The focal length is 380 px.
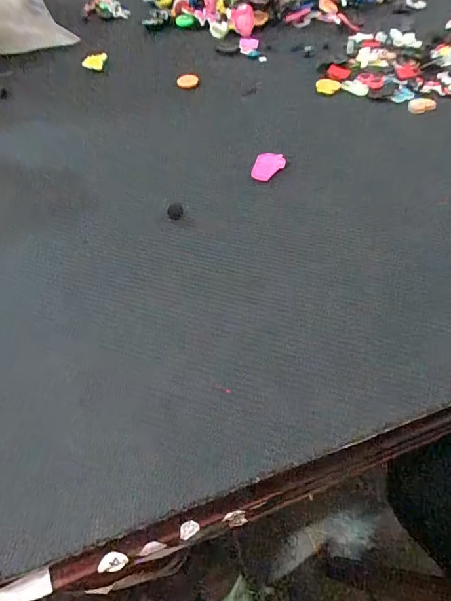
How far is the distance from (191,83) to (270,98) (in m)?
0.08

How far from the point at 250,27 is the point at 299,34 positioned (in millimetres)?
62

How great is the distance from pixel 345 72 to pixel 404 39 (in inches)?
4.04

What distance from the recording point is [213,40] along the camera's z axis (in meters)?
0.46

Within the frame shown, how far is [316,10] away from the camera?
495 millimetres

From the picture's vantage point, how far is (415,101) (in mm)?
353

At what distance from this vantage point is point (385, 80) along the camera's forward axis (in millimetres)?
376

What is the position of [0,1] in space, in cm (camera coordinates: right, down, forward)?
(-25.1, -33.5, 42.9)

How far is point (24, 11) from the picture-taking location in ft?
1.45

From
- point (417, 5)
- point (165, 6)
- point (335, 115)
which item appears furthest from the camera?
point (165, 6)

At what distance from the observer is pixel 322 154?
0.43m

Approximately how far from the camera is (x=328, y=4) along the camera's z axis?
0.50m

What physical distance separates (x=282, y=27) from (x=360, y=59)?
128 millimetres

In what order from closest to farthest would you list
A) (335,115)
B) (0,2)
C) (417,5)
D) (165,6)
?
(335,115), (0,2), (417,5), (165,6)

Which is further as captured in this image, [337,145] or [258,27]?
[258,27]

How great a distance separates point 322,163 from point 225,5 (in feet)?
0.84

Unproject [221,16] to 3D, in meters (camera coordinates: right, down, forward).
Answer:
(-0.005, -0.365, 0.491)

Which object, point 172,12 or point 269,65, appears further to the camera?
point 172,12

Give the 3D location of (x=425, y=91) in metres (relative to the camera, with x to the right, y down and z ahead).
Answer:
(0.191, -0.199, 0.365)

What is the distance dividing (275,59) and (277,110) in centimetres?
6.9

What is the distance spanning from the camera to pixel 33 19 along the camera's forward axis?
447mm

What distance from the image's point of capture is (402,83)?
0.37m

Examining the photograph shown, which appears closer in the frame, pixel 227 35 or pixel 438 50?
pixel 438 50
